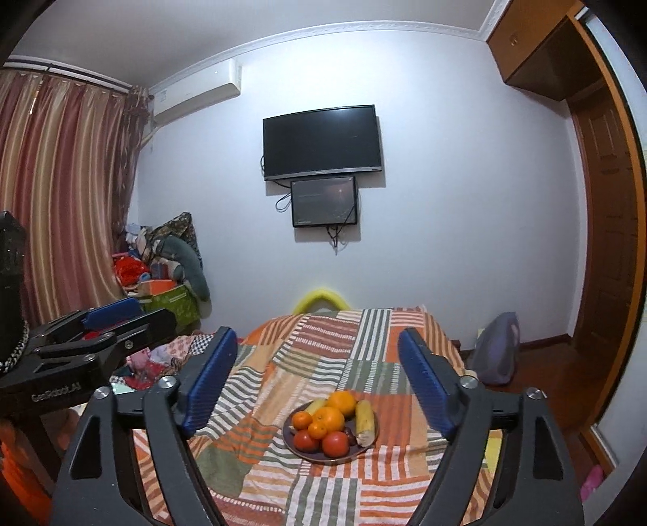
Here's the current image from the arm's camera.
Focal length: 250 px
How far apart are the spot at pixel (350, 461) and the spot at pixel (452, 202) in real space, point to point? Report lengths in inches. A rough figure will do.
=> 57
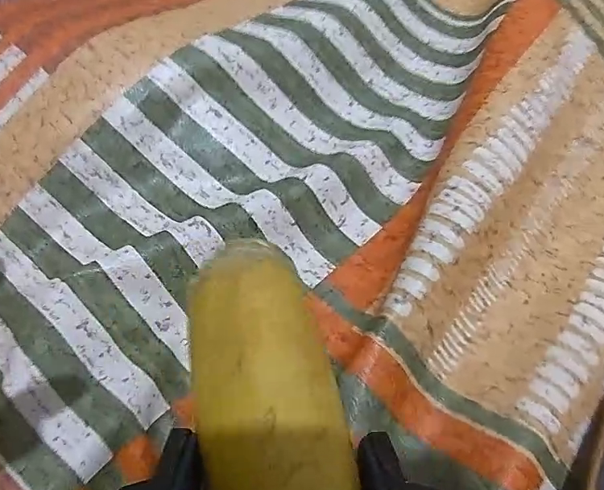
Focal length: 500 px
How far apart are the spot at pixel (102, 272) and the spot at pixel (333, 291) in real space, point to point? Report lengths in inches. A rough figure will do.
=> 3
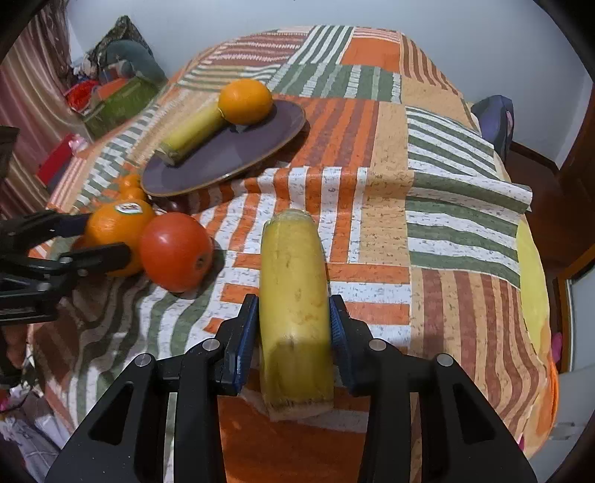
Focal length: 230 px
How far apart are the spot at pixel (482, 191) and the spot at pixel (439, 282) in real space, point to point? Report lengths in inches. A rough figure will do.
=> 4
